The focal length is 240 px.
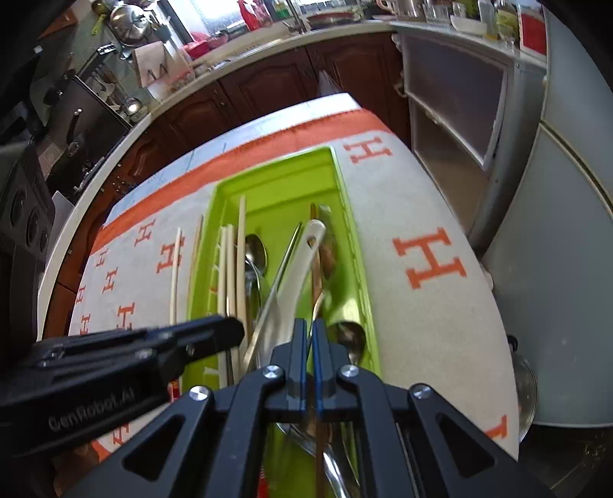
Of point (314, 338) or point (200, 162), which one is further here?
point (200, 162)

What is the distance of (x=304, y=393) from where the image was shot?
0.07 metres

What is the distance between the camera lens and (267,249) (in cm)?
20.5

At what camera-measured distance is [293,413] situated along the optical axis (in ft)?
0.21

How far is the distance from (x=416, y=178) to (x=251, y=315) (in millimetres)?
192

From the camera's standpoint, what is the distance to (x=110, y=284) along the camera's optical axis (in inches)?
11.19

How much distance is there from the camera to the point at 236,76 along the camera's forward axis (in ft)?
2.18

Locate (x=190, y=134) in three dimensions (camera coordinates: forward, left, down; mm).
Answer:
(848, 532, -590)

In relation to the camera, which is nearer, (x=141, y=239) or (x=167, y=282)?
(x=167, y=282)

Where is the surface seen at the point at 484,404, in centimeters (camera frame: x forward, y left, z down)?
(9.5, -11.2, 8.8)

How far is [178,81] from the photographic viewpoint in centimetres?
81.7

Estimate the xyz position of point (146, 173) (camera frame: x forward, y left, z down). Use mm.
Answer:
(711, 632, -358)

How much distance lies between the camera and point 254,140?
328mm

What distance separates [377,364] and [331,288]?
0.08 meters

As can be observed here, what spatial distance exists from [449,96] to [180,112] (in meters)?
1.02

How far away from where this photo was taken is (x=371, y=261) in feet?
0.56

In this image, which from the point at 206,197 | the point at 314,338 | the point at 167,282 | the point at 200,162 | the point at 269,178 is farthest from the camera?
the point at 200,162

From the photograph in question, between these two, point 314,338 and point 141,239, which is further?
point 141,239

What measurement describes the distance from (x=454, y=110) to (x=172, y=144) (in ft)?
3.73

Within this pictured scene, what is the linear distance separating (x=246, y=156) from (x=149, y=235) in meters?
0.19

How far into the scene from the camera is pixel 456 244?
15.6 centimetres

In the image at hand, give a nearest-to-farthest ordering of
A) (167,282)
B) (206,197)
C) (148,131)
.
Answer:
1. (167,282)
2. (206,197)
3. (148,131)

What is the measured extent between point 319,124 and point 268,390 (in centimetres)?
33.4
